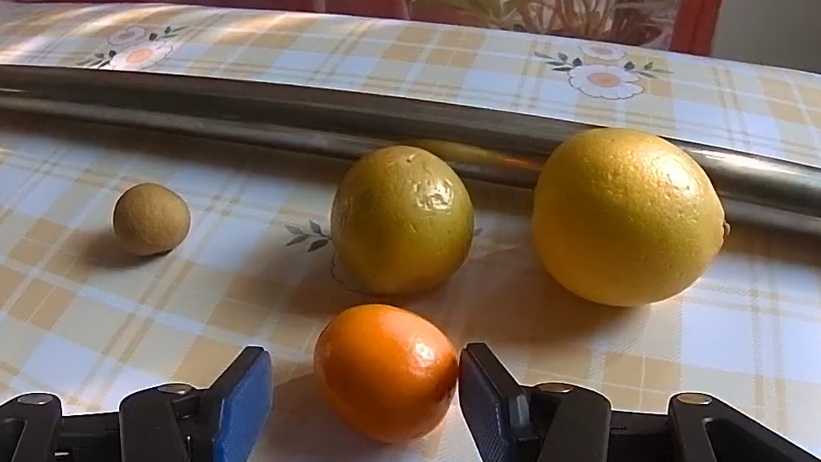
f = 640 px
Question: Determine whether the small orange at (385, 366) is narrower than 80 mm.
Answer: Yes

